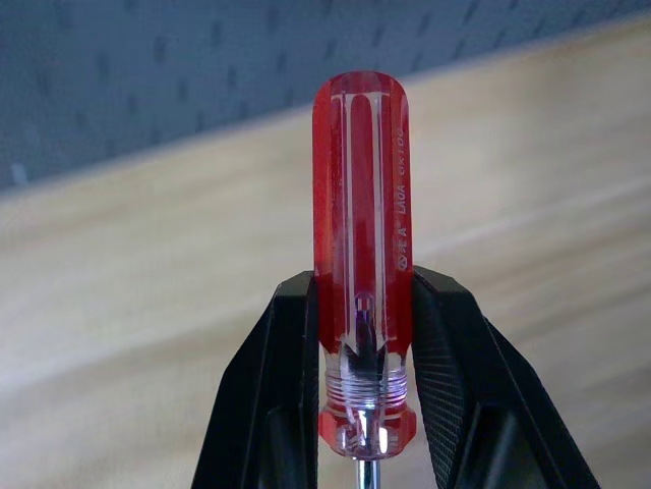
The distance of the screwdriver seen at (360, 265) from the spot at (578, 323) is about 143 mm.
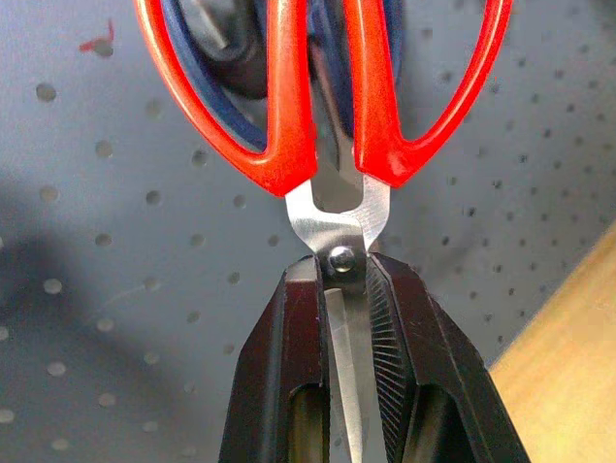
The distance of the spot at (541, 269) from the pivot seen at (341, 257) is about 238 mm.
